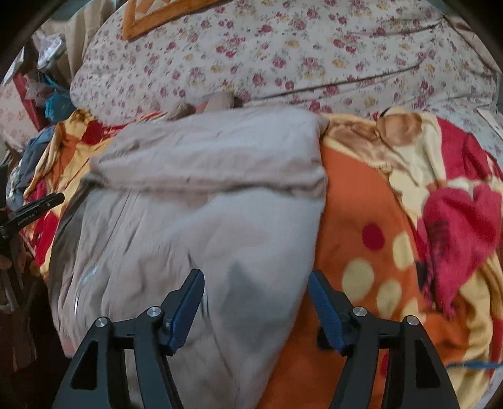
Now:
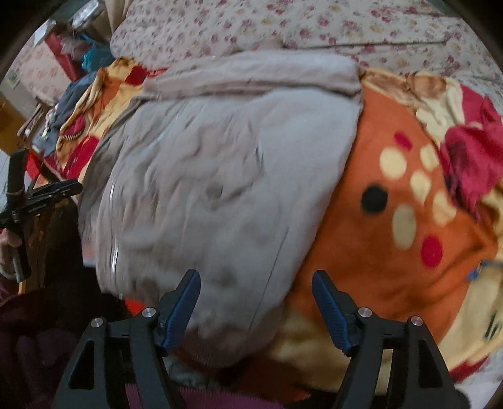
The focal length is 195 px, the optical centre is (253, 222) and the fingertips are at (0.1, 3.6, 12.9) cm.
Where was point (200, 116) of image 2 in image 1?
[141, 229]
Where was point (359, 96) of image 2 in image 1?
[321, 186]
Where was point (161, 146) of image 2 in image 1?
[109, 269]
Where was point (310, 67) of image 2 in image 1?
[258, 155]
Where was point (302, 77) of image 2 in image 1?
[249, 173]
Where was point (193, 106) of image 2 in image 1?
[135, 208]
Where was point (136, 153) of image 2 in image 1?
[88, 272]
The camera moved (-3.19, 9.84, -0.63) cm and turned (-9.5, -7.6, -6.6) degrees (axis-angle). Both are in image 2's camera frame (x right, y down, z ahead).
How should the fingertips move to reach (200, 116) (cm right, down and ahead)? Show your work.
Same point in image 1: (141, 229)
Lens distortion: too large to triangulate
Depth by eye ≈ 22.0 cm
Right of the camera ≈ -6.9 cm
Down from the camera ≈ -13.8 cm
From the fingertips = (right, down, depth) − fingertips = (-6.9, -13.8, 22.0) − (0.1, 3.6, 12.9) = (-7.0, -17.4, 9.1) cm
If I closed now, would that point be between the fingertips? no
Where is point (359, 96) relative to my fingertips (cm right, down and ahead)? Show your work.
Same point in image 1: (321, 186)
Lens distortion: too large to triangulate
Depth by eye ≈ 17.5 cm
Right of the camera ≈ 13.1 cm
Down from the camera ≈ -15.5 cm
From the fingertips = (right, down, depth) − fingertips = (13.1, -15.5, 17.5) − (0.1, 3.6, 12.9) = (13.0, -19.1, 4.6) cm
If I closed now, would that point be between the fingertips? no
